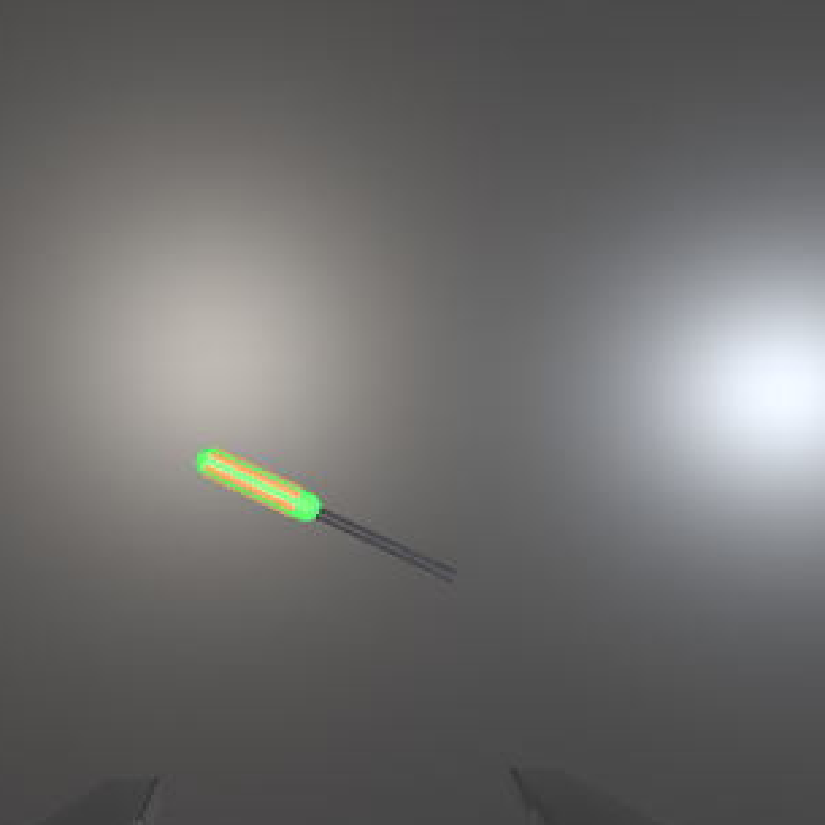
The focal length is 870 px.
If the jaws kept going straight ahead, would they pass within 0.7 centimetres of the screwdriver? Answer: no
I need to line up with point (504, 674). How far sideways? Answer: 7.7 centimetres right
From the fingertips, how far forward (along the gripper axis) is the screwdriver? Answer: about 23.1 centimetres
